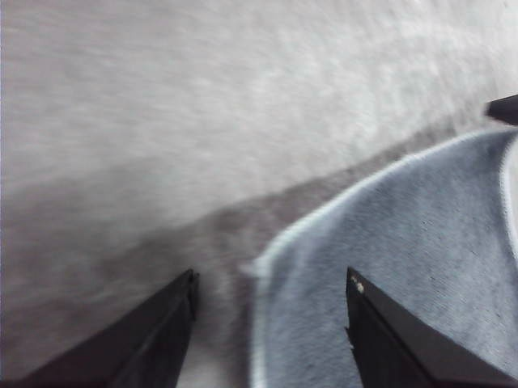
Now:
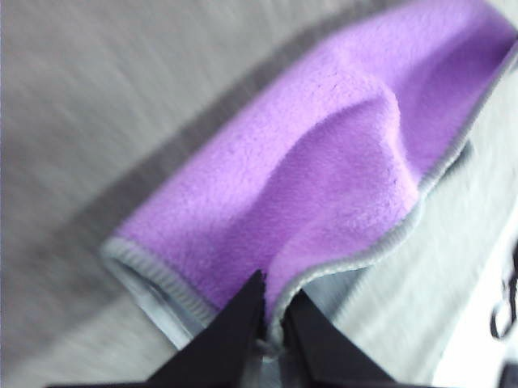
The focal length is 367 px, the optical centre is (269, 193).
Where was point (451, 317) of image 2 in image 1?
out of view
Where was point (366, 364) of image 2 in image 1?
on the gripper
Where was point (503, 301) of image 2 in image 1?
out of view
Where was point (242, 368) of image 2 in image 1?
on the gripper
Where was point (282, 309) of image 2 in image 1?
on the gripper
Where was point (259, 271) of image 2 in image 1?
on the gripper
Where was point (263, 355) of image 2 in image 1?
on the gripper
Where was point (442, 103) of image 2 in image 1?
out of view
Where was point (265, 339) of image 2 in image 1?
on the gripper
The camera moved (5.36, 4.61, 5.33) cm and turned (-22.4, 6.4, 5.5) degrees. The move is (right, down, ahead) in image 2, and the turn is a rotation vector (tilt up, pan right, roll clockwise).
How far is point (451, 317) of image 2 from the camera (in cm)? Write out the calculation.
Match in image 1: out of view, so can't triangulate
Estimated depth: about 33.2 cm
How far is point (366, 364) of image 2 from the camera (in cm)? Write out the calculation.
Match in image 1: it moves with the camera, so can't triangulate
Estimated depth: about 7.3 cm
